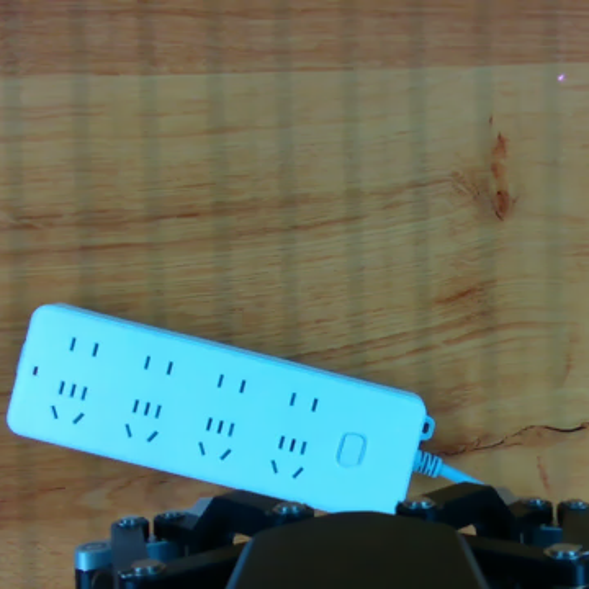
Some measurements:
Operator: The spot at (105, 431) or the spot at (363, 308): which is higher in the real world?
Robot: the spot at (105, 431)
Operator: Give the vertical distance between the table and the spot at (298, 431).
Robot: 2.9 cm
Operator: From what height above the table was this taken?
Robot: 44.4 cm
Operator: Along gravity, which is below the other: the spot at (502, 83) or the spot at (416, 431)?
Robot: the spot at (502, 83)
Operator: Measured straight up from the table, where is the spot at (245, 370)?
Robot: 2.9 cm
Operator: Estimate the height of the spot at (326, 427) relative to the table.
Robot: 2.9 cm
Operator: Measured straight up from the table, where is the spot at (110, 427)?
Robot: 2.9 cm
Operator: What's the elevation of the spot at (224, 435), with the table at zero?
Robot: 3.0 cm
